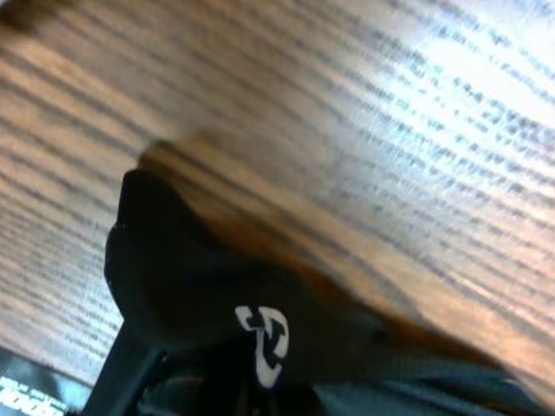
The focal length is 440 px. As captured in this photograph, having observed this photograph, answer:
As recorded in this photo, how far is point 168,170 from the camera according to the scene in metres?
0.104

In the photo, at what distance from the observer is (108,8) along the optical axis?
0.093 metres

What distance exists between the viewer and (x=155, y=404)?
123 millimetres

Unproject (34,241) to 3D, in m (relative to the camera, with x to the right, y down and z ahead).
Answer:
(-0.063, 0.009, 0.111)

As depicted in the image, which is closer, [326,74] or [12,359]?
[326,74]

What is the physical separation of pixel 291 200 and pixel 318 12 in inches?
1.66

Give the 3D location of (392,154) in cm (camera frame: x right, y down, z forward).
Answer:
(2.6, -1.2, 10.2)

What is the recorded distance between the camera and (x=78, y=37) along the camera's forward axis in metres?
0.095

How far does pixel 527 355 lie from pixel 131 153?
0.375 ft

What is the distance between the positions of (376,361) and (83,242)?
8.2cm

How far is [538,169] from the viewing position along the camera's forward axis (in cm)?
10.3

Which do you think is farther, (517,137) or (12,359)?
(12,359)

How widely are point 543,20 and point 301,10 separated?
0.166 feet

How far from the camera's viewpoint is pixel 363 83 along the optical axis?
0.319 feet

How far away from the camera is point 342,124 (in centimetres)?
10.0

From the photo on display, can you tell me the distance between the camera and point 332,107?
9.9 centimetres

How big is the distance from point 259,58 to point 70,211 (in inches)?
2.36

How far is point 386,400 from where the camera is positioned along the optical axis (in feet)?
0.399

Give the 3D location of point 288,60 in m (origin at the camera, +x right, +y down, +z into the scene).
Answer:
(0.002, -0.033, 0.096)

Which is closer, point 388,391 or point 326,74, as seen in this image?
point 326,74
